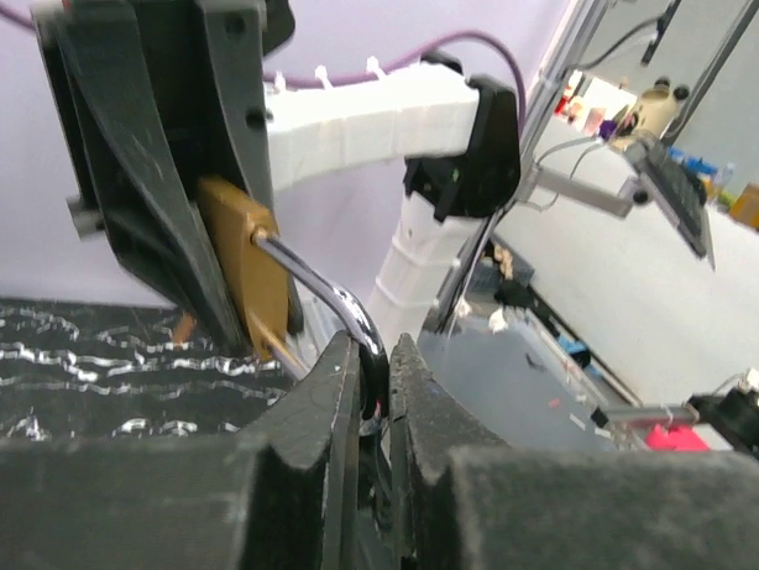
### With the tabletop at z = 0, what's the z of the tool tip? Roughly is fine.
41 cm

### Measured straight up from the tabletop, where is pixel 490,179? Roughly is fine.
38 cm

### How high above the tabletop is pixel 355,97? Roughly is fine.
42 cm

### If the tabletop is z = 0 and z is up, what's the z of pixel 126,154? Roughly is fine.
42 cm

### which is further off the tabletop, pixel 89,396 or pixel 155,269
Pixel 155,269

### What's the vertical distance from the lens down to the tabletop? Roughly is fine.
49 cm

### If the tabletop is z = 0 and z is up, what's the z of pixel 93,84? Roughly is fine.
43 cm

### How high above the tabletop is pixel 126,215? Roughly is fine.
39 cm

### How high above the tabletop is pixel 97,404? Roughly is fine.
0 cm

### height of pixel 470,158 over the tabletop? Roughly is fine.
39 cm

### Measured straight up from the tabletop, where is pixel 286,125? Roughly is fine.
40 cm

